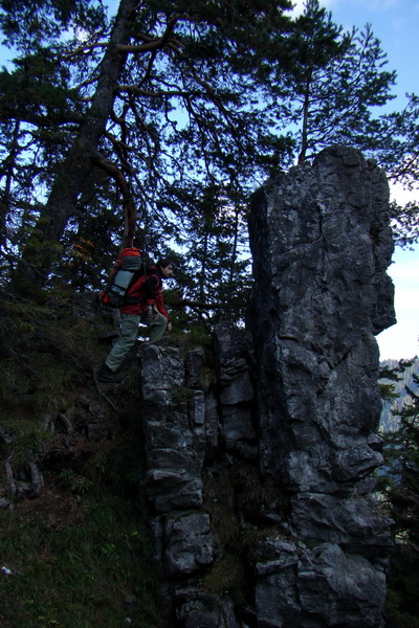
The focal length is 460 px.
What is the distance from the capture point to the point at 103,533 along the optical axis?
6156mm

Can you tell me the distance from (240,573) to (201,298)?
667 centimetres

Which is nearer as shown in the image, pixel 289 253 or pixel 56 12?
pixel 289 253

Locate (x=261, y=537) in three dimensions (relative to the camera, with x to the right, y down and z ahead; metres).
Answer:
(0.71, 3.04, 6.26)

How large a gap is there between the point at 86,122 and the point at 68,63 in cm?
263

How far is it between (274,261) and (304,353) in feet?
5.09

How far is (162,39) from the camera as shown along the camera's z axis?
1053 centimetres

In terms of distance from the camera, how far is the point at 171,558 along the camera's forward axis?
594 centimetres

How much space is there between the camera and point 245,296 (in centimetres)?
1072

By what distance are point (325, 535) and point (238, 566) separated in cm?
126

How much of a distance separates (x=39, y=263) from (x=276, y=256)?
377 cm

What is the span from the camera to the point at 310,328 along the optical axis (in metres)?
7.12

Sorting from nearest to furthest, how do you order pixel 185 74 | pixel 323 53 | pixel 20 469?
pixel 20 469 < pixel 323 53 < pixel 185 74

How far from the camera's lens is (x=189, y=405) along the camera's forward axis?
6953 millimetres

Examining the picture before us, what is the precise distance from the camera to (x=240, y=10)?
31.6ft

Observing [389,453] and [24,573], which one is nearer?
[24,573]

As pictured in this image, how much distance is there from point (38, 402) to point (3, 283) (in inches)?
85.1

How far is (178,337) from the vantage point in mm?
8320

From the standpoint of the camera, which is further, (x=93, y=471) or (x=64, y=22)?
(x=64, y=22)

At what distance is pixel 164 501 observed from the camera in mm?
6395

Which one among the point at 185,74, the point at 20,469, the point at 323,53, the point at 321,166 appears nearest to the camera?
the point at 20,469

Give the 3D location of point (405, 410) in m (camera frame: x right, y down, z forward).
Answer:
(6.27, 3.09, 14.68)

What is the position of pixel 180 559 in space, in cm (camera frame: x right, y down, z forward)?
(-37, 318, 595)
